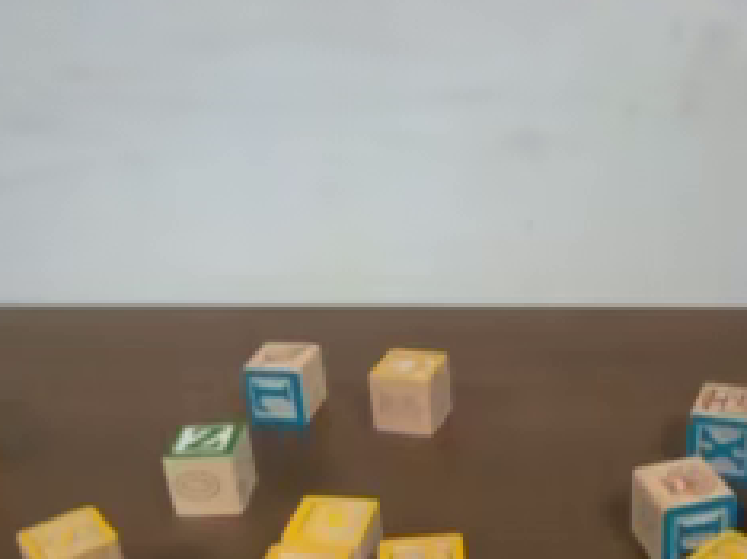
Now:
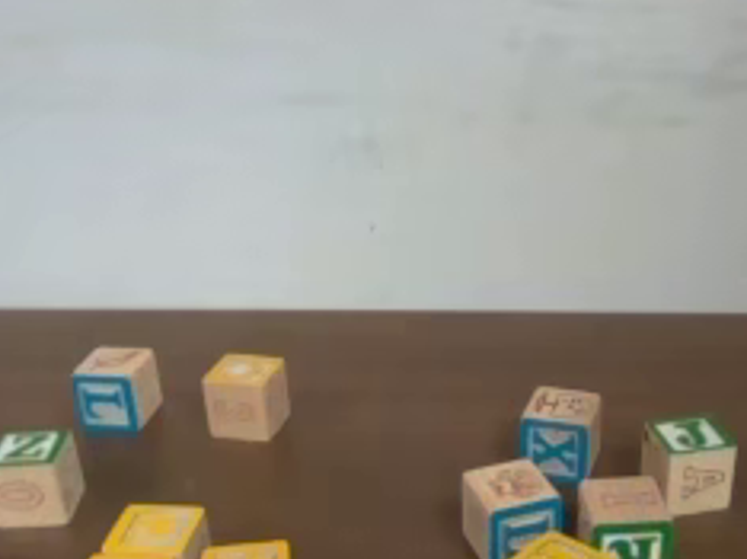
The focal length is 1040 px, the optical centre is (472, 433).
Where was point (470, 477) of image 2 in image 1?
[641, 474]
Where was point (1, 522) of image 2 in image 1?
[180, 510]
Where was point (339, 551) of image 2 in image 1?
[505, 545]
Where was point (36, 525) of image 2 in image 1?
[213, 514]
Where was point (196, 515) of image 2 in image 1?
[370, 508]
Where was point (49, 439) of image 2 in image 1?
[226, 431]
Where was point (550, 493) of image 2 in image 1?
[724, 491]
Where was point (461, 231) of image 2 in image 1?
[618, 226]
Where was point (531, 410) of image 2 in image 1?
[699, 407]
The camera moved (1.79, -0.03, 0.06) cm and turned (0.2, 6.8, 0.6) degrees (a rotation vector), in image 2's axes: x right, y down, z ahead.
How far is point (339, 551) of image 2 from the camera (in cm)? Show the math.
In image 1: (505, 545)
Lens distortion: small
Without the rotation = (505, 545) rotated by (-0.2, -6.8, -0.6) degrees = (383, 549)
Parallax in x = 383 − 339 = 44 px
Pixels from centre = 383 − 472 = -89 px
Depth = (focal length × move right − pixels from centre × move ahead) ÷ parallax = (1040 × 1.79 − (-89) × 0.06) ÷ 44 = (1861.6 − (-5.34)) ÷ 44 = 1866.94 ÷ 44 = 42.4 cm
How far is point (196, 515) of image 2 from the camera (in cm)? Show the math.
In image 1: (370, 508)
Lens distortion: small
Without the rotation = (370, 508) rotated by (-0.2, -6.8, -0.6) degrees = (244, 515)
Parallax in x = 244 − 196 = 48 px
Pixels from centre = 244 − 472 = -228 px
Depth = (focal length × move right − pixels from centre × move ahead) ÷ parallax = (1040 × 1.79 − (-228) × 0.06) ÷ 48 = (1861.6 − (-13.68)) ÷ 48 = 1875.28 ÷ 48 = 39.1 cm
